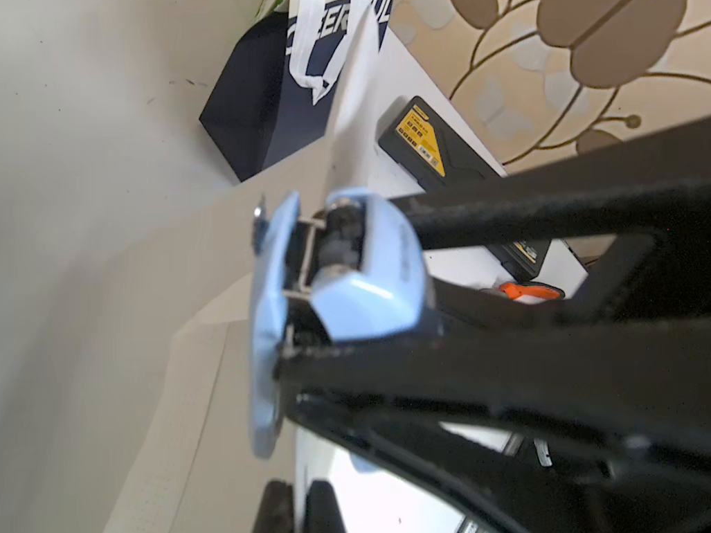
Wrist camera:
Where along the depth axis is point (438, 41), counting from the camera?
[1] 170 centimetres [2] 110 centimetres [3] 71 centimetres
3
What is the distance between the camera and point (167, 164)?
[1] 20 centimetres [2] 42 centimetres
2
If I'm looking through this camera, how far away is point (553, 230)?
[1] 78 centimetres [2] 10 centimetres [3] 19 centimetres [4] 39 centimetres
2
What's the additional depth of point (437, 174) compared with point (595, 228)?
[1] 47 centimetres [2] 74 centimetres [3] 29 centimetres
1
Between point (325, 61) and point (472, 158), which is nearer the lens?
[1] point (472, 158) [2] point (325, 61)
2
Measure how far point (325, 61) and point (472, 158) are from each other.
[1] 19 centimetres [2] 29 centimetres [3] 8 centimetres [4] 12 centimetres
2
